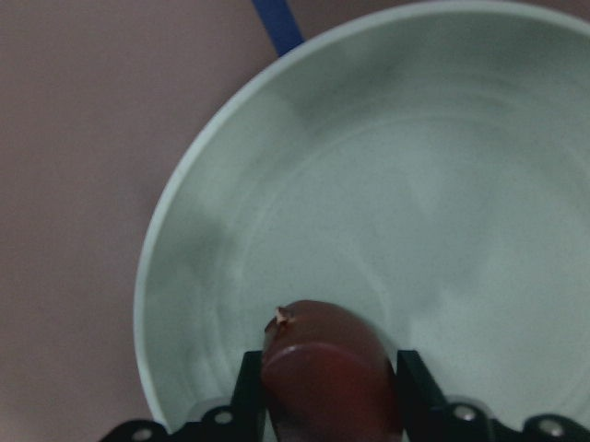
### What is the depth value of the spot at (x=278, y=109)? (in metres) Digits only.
0.130

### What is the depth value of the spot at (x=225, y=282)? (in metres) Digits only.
0.152

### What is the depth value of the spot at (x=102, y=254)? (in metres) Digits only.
0.154

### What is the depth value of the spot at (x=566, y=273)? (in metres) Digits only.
0.160

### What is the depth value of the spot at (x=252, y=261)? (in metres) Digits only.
0.153

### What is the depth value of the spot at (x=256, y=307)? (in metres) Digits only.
0.157

